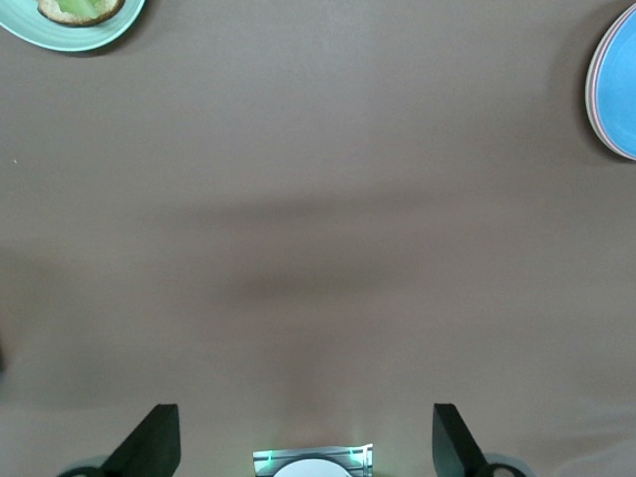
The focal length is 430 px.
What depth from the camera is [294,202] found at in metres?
0.56

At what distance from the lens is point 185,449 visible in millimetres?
680

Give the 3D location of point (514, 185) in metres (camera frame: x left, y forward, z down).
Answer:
(-0.262, 0.564, -0.070)

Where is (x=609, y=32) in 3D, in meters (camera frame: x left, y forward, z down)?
(-0.342, 0.494, -0.241)

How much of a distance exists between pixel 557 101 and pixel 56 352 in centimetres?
76.1

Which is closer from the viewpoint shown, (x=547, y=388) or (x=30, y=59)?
(x=30, y=59)

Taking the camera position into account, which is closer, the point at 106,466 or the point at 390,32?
the point at 106,466

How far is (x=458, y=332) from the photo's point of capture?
62.8cm

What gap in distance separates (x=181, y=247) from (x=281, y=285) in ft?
0.47

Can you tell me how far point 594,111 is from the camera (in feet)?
1.68

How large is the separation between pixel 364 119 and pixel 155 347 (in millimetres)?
431

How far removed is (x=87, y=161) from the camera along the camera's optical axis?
0.54 metres

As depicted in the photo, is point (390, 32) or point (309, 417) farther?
point (309, 417)

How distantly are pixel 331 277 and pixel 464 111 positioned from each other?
0.28 metres

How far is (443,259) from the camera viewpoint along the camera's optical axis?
0.59 m

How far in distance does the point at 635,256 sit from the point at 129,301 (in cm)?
72.2

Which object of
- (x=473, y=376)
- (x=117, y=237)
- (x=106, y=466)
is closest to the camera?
(x=106, y=466)

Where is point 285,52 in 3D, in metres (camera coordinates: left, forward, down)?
(0.037, 0.509, -0.217)

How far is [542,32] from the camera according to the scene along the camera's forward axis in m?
0.51

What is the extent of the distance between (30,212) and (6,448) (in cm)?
39.2

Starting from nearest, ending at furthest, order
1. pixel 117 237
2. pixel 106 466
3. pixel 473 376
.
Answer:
1. pixel 106 466
2. pixel 117 237
3. pixel 473 376

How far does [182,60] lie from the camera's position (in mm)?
509

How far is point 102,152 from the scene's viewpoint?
53.8cm
